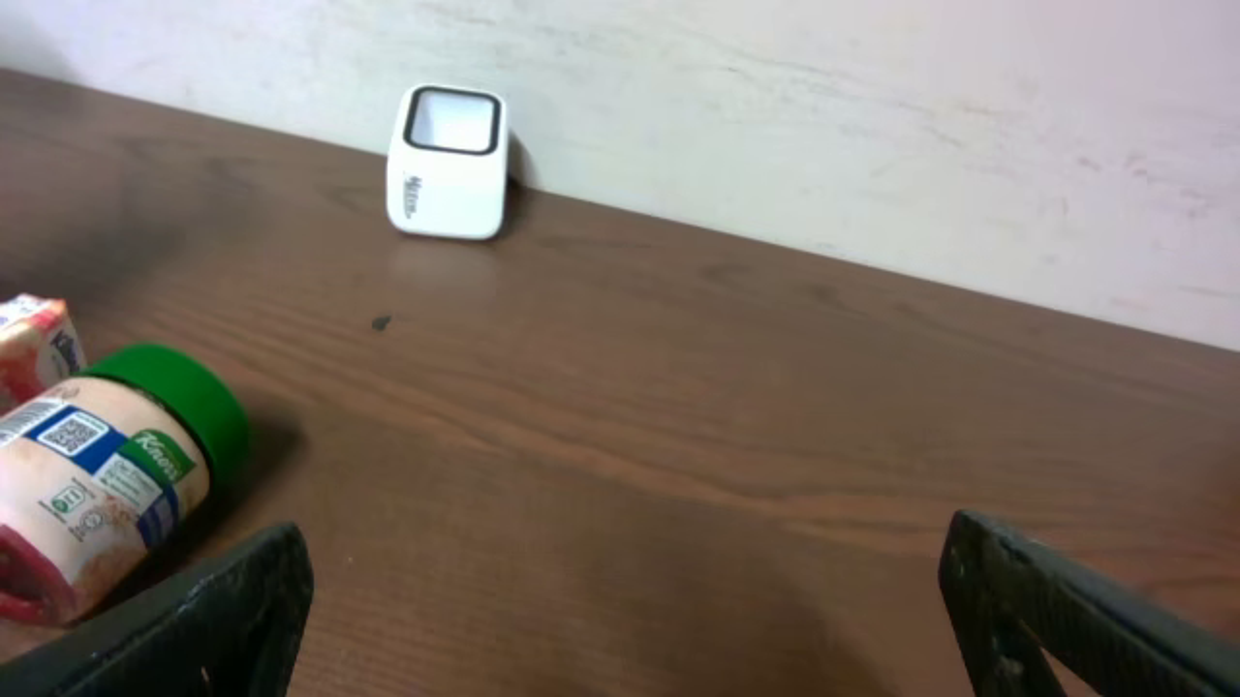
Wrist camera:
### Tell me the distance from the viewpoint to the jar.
Roughly 0.212 m.

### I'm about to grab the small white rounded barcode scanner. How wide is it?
The small white rounded barcode scanner: about 0.087 m.

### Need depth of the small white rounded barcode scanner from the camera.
It's about 0.493 m away.

